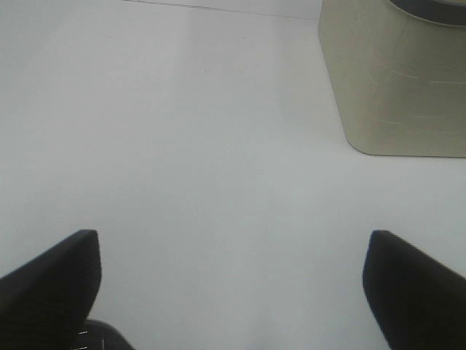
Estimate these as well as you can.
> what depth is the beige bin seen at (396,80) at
14.8 in.
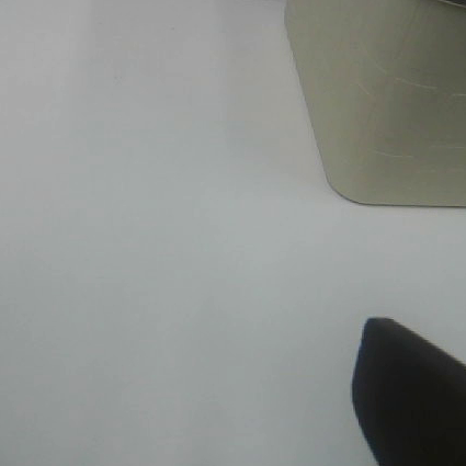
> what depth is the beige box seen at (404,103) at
15.0 in.
